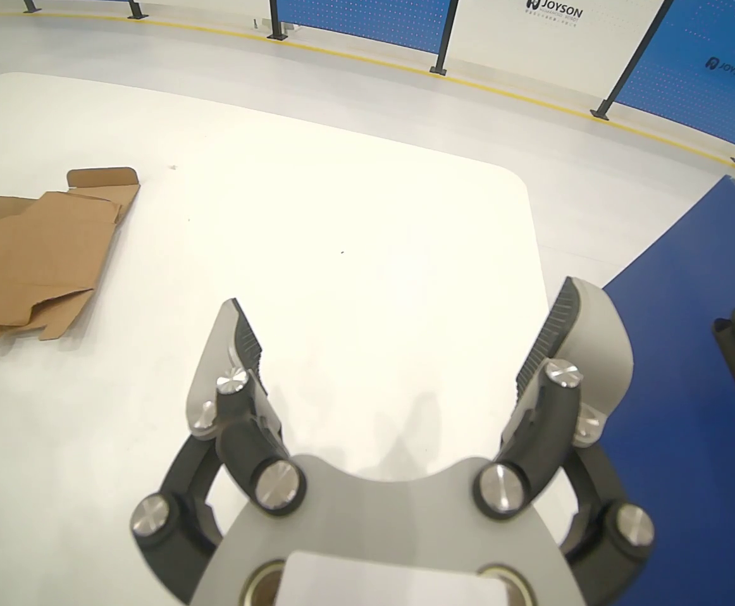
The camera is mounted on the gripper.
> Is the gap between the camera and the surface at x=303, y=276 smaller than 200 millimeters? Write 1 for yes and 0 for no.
0
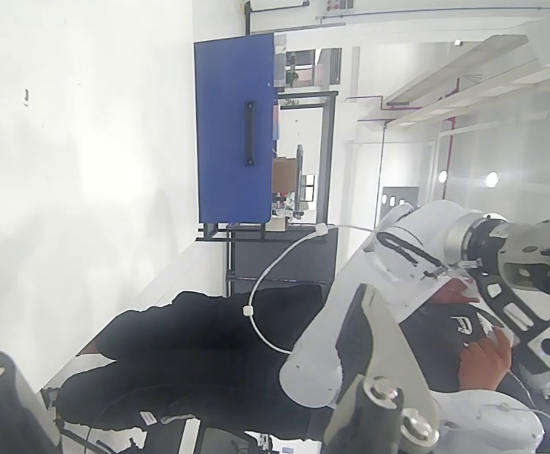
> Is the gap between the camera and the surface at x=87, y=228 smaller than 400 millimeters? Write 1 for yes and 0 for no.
1
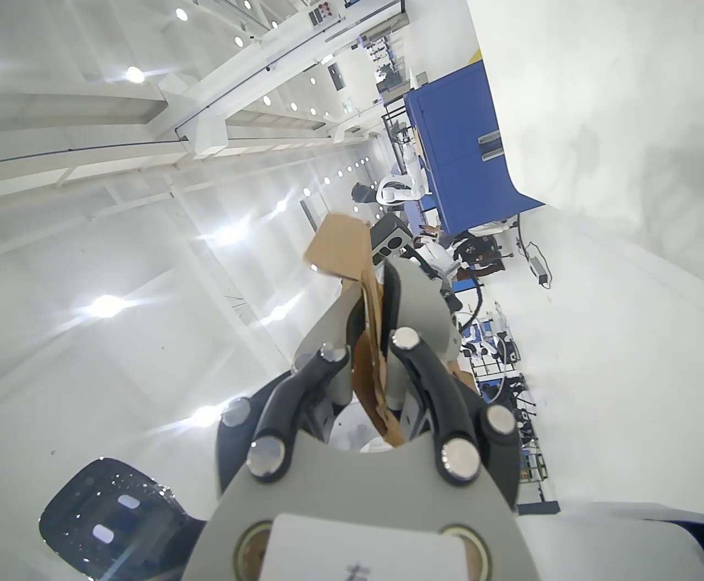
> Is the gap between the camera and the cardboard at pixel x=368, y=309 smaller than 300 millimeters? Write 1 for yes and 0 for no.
1
